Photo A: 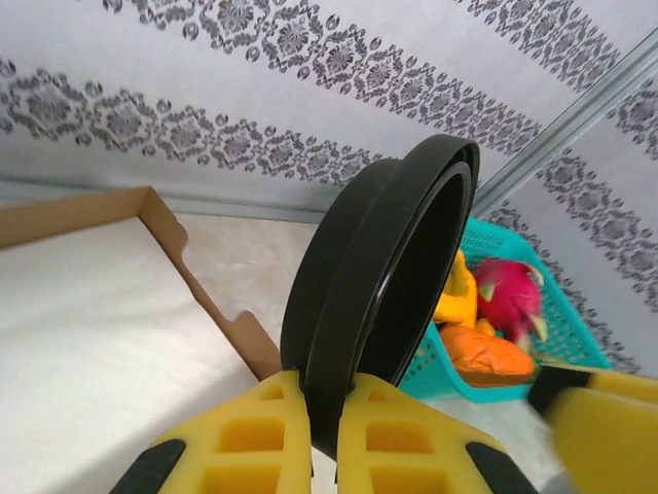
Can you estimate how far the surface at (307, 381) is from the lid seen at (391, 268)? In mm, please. 28
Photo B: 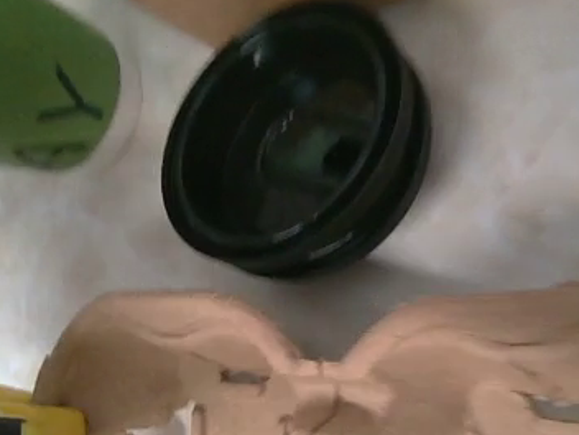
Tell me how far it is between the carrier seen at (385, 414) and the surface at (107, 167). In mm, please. 190
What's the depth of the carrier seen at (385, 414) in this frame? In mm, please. 155
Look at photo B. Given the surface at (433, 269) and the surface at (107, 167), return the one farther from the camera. surface at (107, 167)
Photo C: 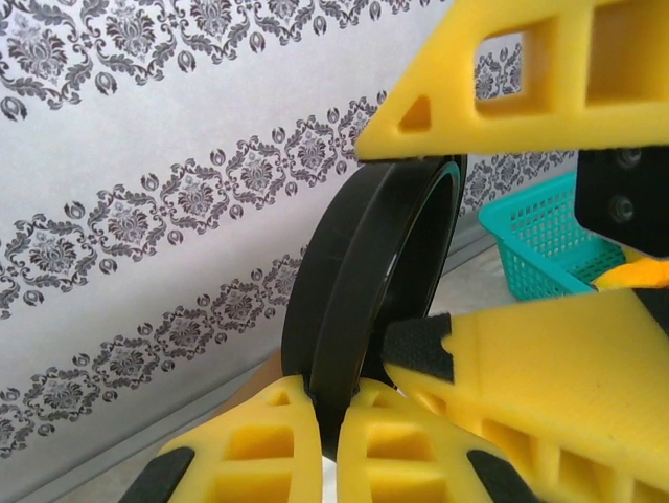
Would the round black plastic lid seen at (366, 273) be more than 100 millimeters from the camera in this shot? no
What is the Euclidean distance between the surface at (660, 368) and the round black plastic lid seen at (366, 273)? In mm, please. 57
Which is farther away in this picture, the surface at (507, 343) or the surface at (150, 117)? surface at (150, 117)
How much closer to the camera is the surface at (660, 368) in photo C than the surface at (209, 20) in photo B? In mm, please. 154
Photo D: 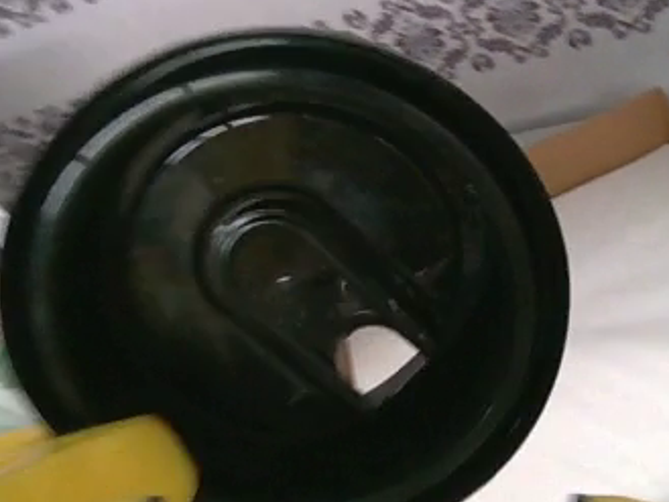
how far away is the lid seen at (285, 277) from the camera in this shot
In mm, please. 149
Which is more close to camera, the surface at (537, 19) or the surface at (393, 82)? surface at (393, 82)
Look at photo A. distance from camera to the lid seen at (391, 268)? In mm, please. 74
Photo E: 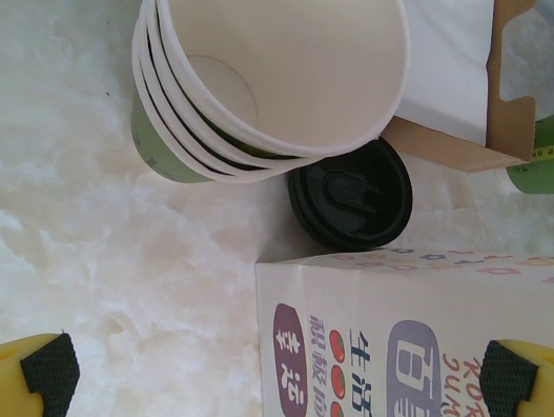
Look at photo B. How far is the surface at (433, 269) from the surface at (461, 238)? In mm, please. 13
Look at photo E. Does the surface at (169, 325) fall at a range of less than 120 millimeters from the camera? no
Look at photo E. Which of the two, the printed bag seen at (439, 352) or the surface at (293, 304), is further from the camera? surface at (293, 304)
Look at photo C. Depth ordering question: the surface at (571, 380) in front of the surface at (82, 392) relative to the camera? yes
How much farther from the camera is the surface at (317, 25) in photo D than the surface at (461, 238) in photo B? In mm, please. 292
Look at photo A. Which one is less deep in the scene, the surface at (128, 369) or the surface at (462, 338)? surface at (128, 369)
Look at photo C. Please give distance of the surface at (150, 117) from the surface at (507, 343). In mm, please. 313
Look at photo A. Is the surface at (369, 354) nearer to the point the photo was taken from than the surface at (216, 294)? yes
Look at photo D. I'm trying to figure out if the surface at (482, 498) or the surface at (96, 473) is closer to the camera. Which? surface at (96, 473)
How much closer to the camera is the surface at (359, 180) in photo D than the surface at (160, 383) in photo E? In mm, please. 108
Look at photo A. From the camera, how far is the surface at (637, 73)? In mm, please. 594
